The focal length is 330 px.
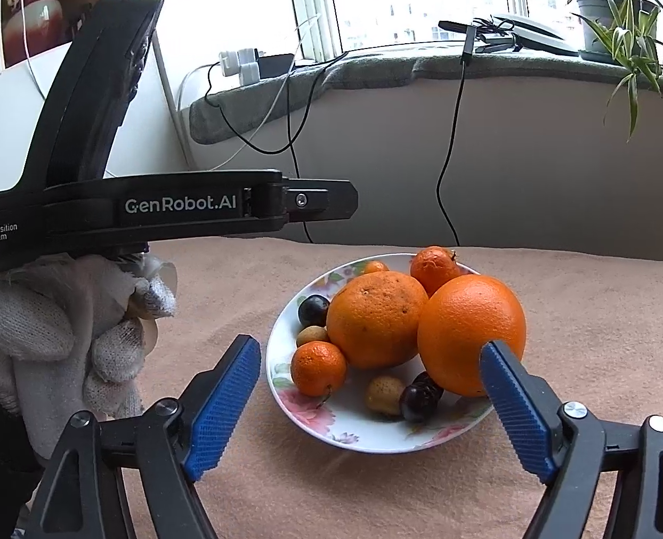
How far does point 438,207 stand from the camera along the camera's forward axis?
0.448 meters

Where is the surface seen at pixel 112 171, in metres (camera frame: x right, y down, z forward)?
(-0.380, -0.159, 0.453)

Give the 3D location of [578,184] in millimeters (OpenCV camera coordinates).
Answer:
(333, -113, 342)

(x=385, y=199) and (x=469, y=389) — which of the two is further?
(x=385, y=199)

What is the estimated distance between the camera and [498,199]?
1.332 feet

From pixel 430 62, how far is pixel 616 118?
10.25 inches

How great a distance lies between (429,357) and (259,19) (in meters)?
1.036

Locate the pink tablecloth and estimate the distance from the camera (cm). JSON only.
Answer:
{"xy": [365, 530], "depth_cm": 14.2}

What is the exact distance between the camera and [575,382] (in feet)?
0.575

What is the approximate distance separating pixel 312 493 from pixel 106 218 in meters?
0.183

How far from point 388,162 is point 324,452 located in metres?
0.375

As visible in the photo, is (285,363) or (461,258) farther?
(461,258)

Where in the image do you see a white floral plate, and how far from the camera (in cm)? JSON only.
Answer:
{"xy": [344, 437], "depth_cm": 17.1}

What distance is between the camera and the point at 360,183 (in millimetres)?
474

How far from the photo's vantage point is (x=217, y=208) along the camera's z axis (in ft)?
0.303

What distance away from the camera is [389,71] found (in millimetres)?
363

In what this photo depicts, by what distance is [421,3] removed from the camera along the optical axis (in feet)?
2.741

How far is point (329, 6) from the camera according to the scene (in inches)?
36.22
